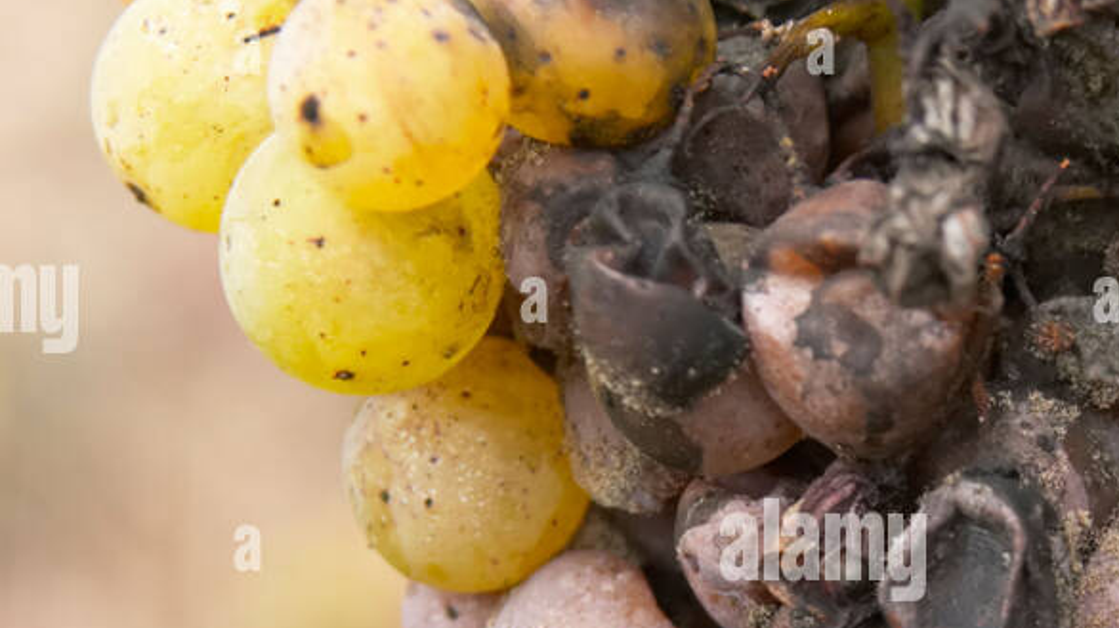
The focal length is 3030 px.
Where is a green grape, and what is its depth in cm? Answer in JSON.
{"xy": [356, 273], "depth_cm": 14.3}
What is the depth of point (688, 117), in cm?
14.4
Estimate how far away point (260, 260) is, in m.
0.145
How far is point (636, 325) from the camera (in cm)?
13.8
